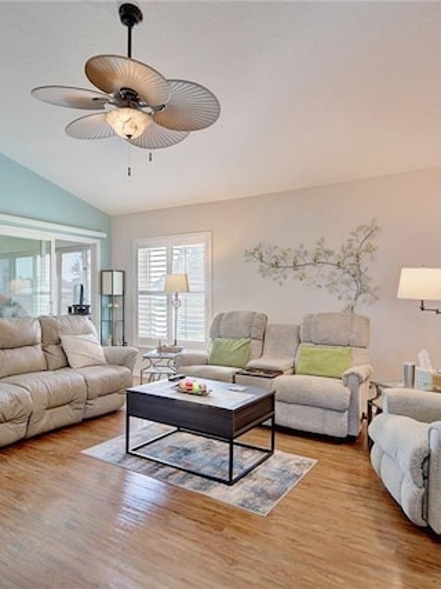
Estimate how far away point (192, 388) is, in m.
3.115
